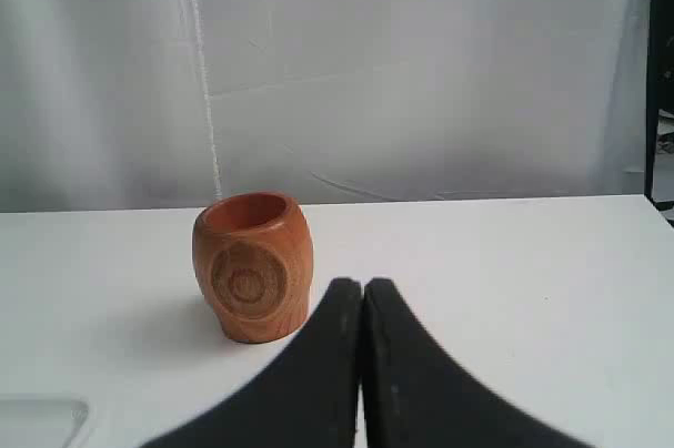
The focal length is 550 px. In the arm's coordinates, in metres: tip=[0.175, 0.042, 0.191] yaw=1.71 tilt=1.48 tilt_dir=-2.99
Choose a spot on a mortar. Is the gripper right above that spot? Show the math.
Mortar: at (252, 266)
Going straight down, the gripper lands: below the image
Gap right in the image ≈ -0.098 m
Gap up in the image ≈ 0.287 m
Image right, in the arm's axes = (cos(yaw), sin(yaw)) = (cos(1.71), sin(1.71)) = (-0.139, 0.990)
Image up, in the arm's axes = (-sin(yaw), cos(yaw)) = (-0.990, -0.139)
Move = gap right · image right + gap up · image up = -0.098 · (-0.139, 0.990) + 0.287 · (-0.990, -0.139) = (-0.271, -0.137) m
New position = tip + move = (0.175, 0.042) + (-0.271, -0.137) = (-0.096, -0.095) m
Distance to move = √((-0.271)² + (-0.137)²) = 0.304 m
Lined up (within 0.02 m)? 0.304 ≥ 0.02, so no
